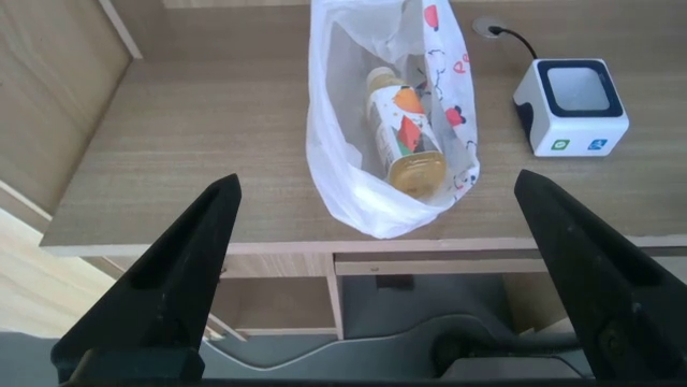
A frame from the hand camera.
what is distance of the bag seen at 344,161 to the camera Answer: 0.315 meters
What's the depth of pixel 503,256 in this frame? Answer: 0.484 meters
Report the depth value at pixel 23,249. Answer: 0.477 meters
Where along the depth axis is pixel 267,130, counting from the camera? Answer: 0.482 meters
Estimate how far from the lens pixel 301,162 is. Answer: 0.451 meters
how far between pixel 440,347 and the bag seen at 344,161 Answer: 0.866 meters
